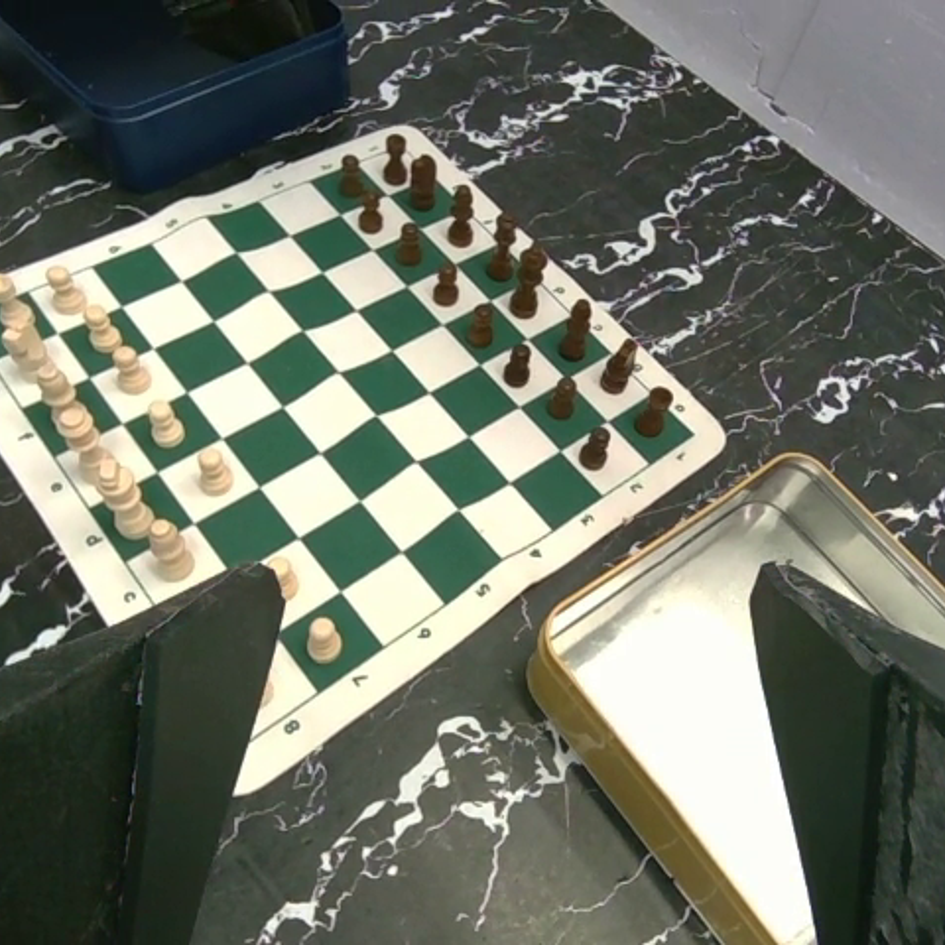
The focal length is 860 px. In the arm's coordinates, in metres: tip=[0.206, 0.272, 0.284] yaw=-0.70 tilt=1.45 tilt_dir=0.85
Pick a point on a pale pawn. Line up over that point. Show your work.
Pale pawn: at (69, 300)
Spot straight below the gripper: (448, 856)
Error right in the image ≈ -0.228 m
Error up in the image ≈ 0.284 m
Image right, in the arm's axes = (cos(yaw), sin(yaw)) = (cos(-0.70), sin(-0.70)) = (0.765, -0.644)
Image up, in the arm's axes = (-sin(yaw), cos(yaw)) = (0.644, 0.765)
Move = error right × image right + error up × image up = -0.228 × (0.765, -0.644) + 0.284 × (0.644, 0.765) = (0.008, 0.364) m
Goal = tip + move = (0.206, 0.272) + (0.008, 0.364) = (0.214, 0.636) m
Length of the move = √(0.008² + 0.364²) = 0.364 m
Lined up to begin with (within 0.02 m)? 0.364 ≥ 0.02, so no
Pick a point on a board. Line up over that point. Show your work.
Board: at (422, 497)
Spot straight below the gripper: (448, 856)
Error right in the image ≈ -0.024 m
Error up in the image ≈ 0.177 m
Image right, in the arm's axes = (cos(yaw), sin(yaw)) = (cos(-0.70), sin(-0.70)) = (0.765, -0.644)
Image up, in the arm's axes = (-sin(yaw), cos(yaw)) = (0.644, 0.765)
Move = error right × image right + error up × image up = -0.024 × (0.765, -0.644) + 0.177 × (0.644, 0.765) = (0.096, 0.151) m
Goal = tip + move = (0.206, 0.272) + (0.096, 0.151) = (0.302, 0.423) m
Length of the move = √(0.096² + 0.151²) = 0.179 m
Lined up to begin with (within 0.02 m)? 0.179 ≥ 0.02, so no
